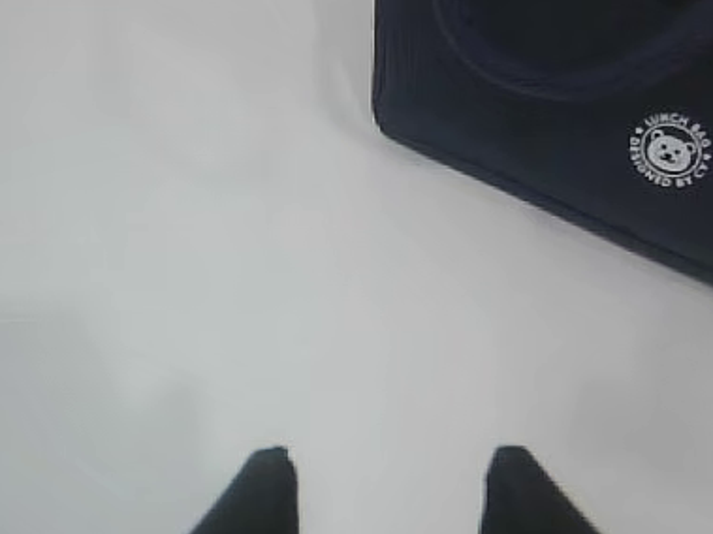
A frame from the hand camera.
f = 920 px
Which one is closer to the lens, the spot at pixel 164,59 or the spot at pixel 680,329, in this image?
the spot at pixel 680,329
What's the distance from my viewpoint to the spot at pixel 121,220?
I'd say 45.0 centimeters.
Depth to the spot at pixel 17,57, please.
Estimated at 53.0 centimeters.
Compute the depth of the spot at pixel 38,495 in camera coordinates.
The camera is 35.8 centimeters from the spot at pixel 38,495.
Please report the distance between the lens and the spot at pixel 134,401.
Its depth is about 38.5 centimeters.
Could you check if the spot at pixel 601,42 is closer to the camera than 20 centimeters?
No.
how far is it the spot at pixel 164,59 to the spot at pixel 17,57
They're about 8.2 centimeters apart.
